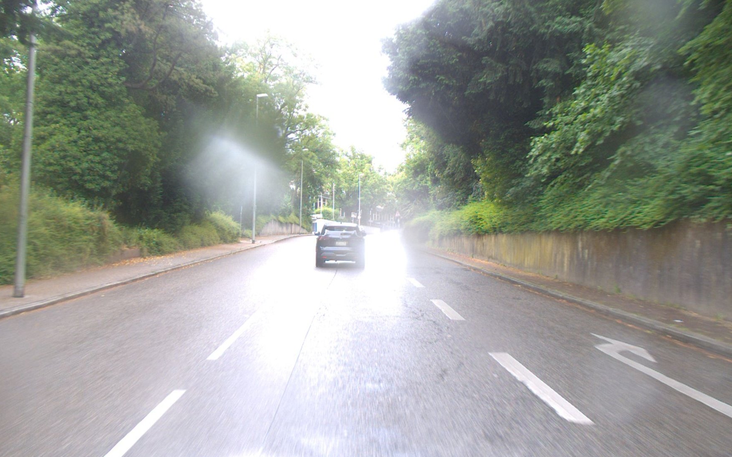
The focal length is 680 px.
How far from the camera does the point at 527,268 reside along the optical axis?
23.6m

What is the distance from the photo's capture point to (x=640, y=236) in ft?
48.5

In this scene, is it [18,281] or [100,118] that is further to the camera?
[100,118]

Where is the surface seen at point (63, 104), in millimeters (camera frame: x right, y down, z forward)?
(-11007, -4312, 24655)

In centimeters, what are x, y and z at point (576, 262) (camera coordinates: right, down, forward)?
(582, 89, 1872)

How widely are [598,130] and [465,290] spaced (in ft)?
15.3

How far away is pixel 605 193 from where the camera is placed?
1650cm

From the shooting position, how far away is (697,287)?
12261 millimetres

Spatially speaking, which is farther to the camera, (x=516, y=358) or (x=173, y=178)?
(x=173, y=178)

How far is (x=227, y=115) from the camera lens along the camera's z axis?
3284 cm

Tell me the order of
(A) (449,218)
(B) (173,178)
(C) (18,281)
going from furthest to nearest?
(A) (449,218) → (B) (173,178) → (C) (18,281)

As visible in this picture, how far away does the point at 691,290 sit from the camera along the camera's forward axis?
12.5m

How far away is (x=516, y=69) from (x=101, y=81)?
1464 cm

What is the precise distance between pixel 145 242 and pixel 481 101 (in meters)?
14.3

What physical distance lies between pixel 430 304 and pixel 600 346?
4.63m

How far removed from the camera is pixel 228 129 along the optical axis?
33.0 m

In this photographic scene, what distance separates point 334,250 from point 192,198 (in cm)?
1234

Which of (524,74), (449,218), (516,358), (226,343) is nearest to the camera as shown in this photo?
(516,358)

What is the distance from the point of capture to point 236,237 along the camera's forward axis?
155ft

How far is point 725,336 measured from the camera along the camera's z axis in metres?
9.20

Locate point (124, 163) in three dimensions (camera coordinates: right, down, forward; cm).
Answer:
(-884, -228, 2478)

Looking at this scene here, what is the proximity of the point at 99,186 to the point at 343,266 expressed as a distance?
29.2ft

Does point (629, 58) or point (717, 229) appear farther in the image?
point (629, 58)
